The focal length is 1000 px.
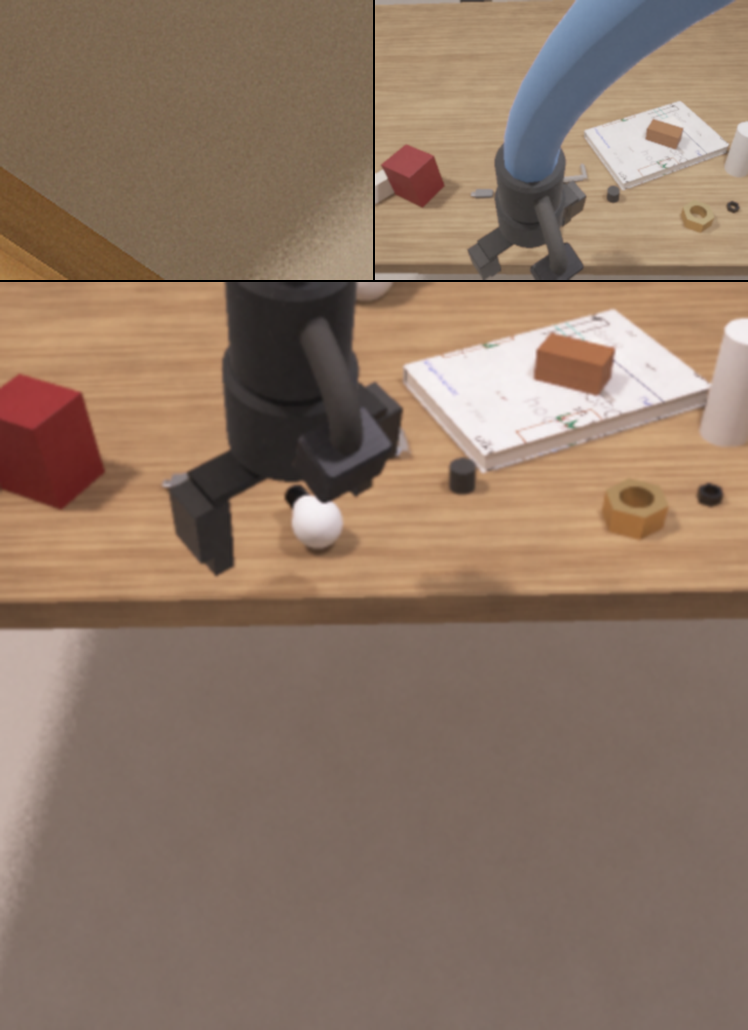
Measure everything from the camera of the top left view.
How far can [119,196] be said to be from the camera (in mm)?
1097

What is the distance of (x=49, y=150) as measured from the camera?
106.7 centimetres

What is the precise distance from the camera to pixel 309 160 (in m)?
1.086

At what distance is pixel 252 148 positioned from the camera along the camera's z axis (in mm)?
1076

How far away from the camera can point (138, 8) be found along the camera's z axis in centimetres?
99.8
